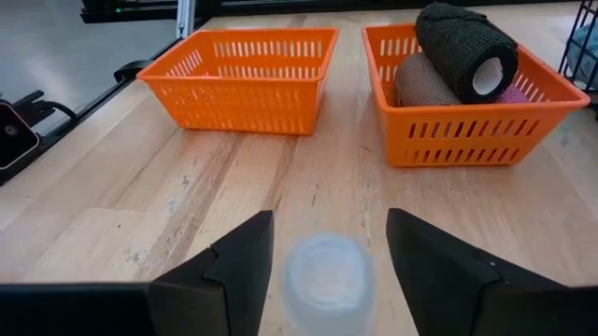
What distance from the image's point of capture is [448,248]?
72 millimetres

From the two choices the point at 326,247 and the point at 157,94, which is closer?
the point at 326,247

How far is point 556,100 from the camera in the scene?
18.1cm

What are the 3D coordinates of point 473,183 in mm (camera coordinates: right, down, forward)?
(116, 9, 201)

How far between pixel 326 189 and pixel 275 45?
0.18 metres

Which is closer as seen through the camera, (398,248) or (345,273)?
(398,248)

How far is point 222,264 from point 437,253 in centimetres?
5.1

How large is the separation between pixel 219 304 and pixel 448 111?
166 millimetres

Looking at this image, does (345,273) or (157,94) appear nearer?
(345,273)

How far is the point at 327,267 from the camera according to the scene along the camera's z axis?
16.7 cm

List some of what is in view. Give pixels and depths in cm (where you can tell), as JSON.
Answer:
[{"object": "brown roll", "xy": [422, 83], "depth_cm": 22.6}, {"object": "clear vial", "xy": [329, 278]}, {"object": "black roll", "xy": [464, 49], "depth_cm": 19.0}]

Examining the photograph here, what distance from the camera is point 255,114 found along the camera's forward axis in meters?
0.25

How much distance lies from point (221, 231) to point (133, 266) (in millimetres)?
56

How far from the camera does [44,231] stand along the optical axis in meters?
0.21

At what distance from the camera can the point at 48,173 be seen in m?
0.26

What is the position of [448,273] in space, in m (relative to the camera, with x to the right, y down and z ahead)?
(0.034, 0.024, 0.068)

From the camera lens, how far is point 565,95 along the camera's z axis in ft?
0.57

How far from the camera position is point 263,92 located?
0.757 feet
